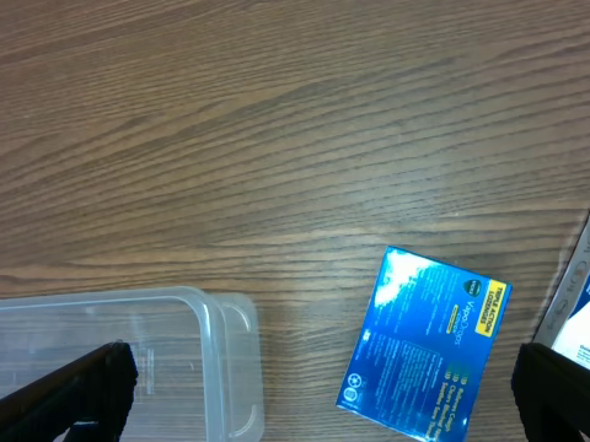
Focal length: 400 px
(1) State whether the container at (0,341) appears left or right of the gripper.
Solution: left
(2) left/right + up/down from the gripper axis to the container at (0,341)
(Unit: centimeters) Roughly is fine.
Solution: 28 cm to the left and 17 cm down
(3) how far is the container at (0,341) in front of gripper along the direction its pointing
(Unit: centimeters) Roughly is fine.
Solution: approx. 20 cm
